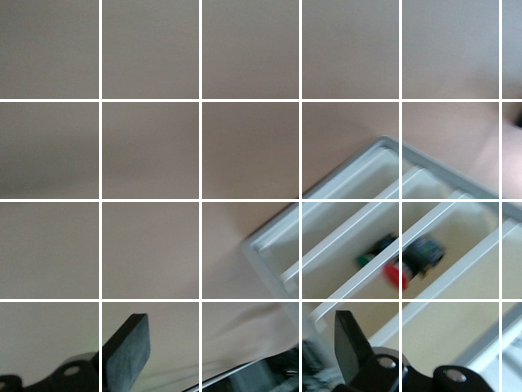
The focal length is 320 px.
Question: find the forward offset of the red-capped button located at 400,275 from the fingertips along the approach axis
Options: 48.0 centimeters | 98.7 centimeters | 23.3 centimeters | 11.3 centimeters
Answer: 23.3 centimeters

